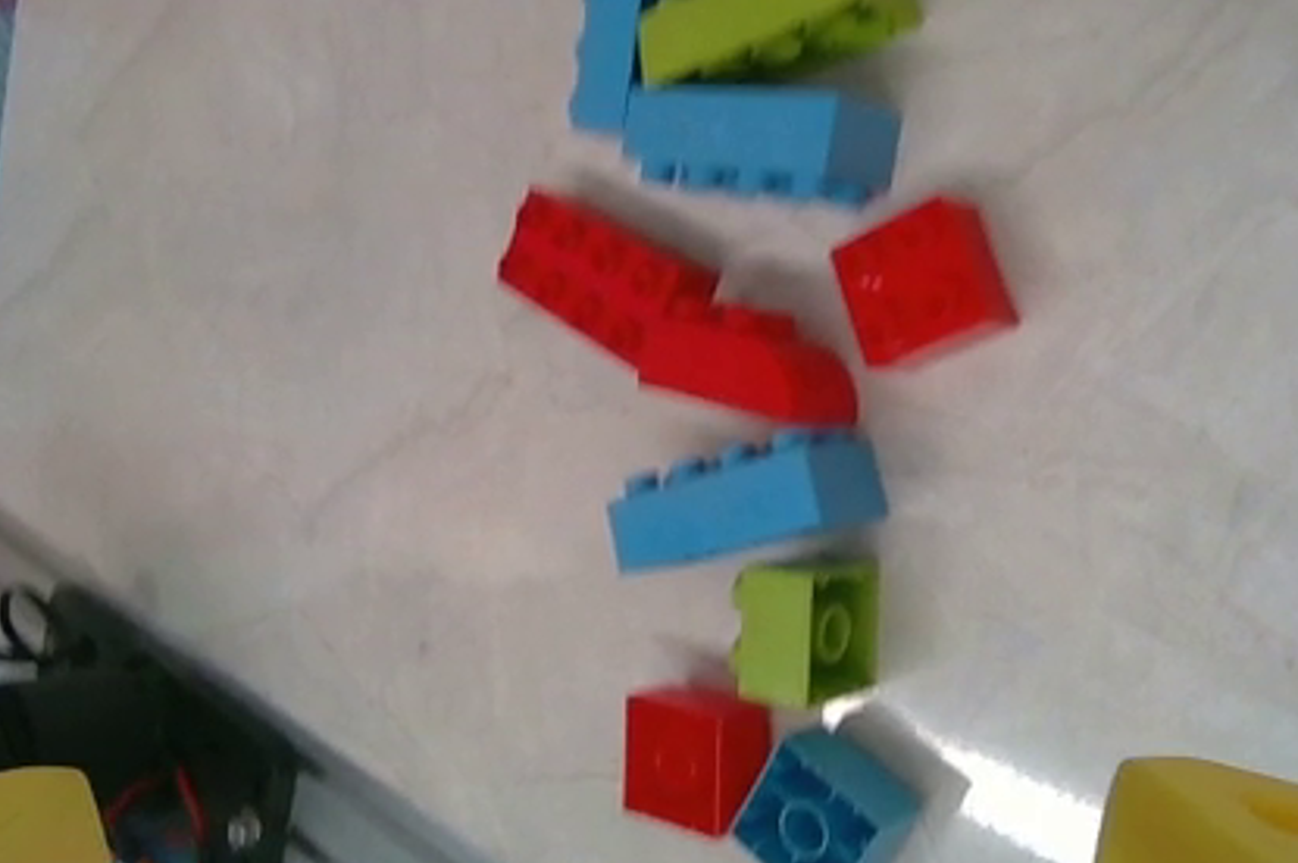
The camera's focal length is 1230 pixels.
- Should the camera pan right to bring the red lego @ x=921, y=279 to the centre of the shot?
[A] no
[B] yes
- B
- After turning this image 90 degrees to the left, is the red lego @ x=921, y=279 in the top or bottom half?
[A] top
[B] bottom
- A
